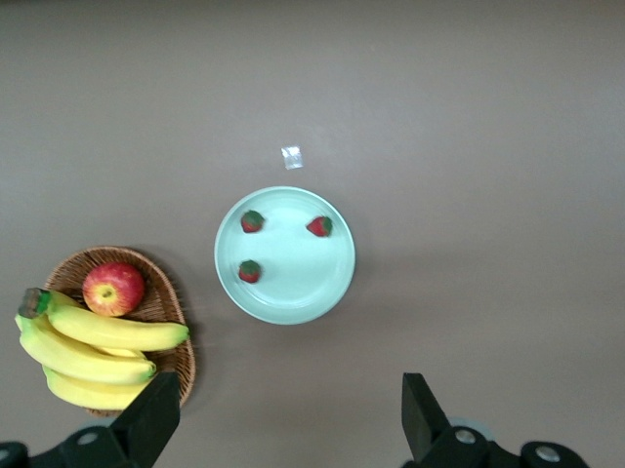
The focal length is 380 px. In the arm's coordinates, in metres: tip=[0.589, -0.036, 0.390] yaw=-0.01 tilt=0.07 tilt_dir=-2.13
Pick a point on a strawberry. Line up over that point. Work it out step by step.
Strawberry: pixel (319, 226)
Going straight down, the gripper lands at: (318, 240)
Error right in the image ≈ 0.003 m
Error up in the image ≈ 0.023 m
Image right, in the arm's axes = (cos(yaw), sin(yaw)) = (cos(-0.01), sin(-0.01)) = (1.000, -0.010)
Image up, in the arm's axes = (-sin(yaw), cos(yaw)) = (0.010, 1.000)
Move = error right × image right + error up × image up = 0.003 × (1.000, -0.010) + 0.023 × (0.010, 1.000) = (0.003, 0.023) m
Target = tip + move = (0.589, -0.036) + (0.003, 0.023) = (0.592, -0.013) m
Distance to move = √(0.003² + 0.023²) = 0.023 m
Lined up before moving (within 0.02 m)? 0.023 ≥ 0.02, so no
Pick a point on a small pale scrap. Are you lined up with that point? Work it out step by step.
Small pale scrap: pixel (291, 153)
Going straight down, the gripper lands at: (318, 240)
Error right in the image ≈ -0.036 m
Error up in the image ≈ 0.126 m
Image right, in the arm's axes = (cos(yaw), sin(yaw)) = (cos(-0.01), sin(-0.01)) = (1.000, -0.010)
Image up, in the arm's axes = (-sin(yaw), cos(yaw)) = (0.010, 1.000)
Move = error right × image right + error up × image up = -0.036 × (1.000, -0.010) + 0.126 × (0.010, 1.000) = (-0.035, 0.126) m
Target = tip + move = (0.589, -0.036) + (-0.035, 0.126) = (0.554, 0.090) m
Distance to move = √((-0.035)² + 0.126²) = 0.131 m
Lined up (within 0.02 m)? 0.131 ≥ 0.02, so no
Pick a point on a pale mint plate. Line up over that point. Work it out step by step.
Pale mint plate: pixel (305, 280)
Going straight down, the gripper lands at: (318, 240)
Error right in the image ≈ -0.020 m
Error up in the image ≈ -0.059 m
Image right, in the arm's axes = (cos(yaw), sin(yaw)) = (cos(-0.01), sin(-0.01)) = (1.000, -0.010)
Image up, in the arm's axes = (-sin(yaw), cos(yaw)) = (0.010, 1.000)
Move = error right × image right + error up × image up = -0.020 × (1.000, -0.010) + (-0.059) × (0.010, 1.000) = (-0.021, -0.059) m
Target = tip + move = (0.589, -0.036) + (-0.021, -0.059) = (0.568, -0.095) m
Distance to move = √((-0.021)² + (-0.059)²) = 0.063 m
Lined up before moving (within 0.02 m)? 0.063 ≥ 0.02, so no
